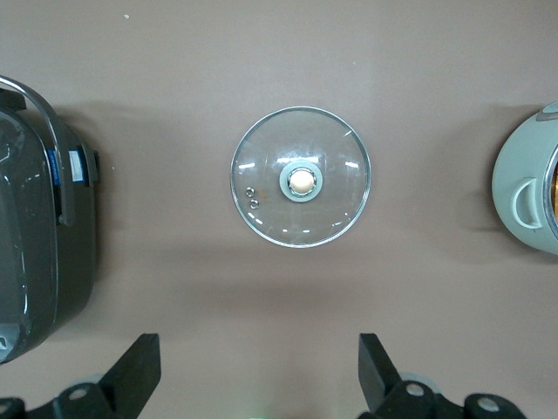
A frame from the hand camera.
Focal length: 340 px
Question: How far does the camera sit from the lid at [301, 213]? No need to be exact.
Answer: 590 mm.

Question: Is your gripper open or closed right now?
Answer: Your gripper is open, with its two black fingers spread apart.

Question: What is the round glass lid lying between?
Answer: It lies between a dark container with a handle on the left and a pale green pot on the right.

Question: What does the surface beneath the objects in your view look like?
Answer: It is a plain, smooth, greyish-beige surface.

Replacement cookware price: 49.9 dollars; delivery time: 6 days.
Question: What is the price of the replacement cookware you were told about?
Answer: 49.9 dollars

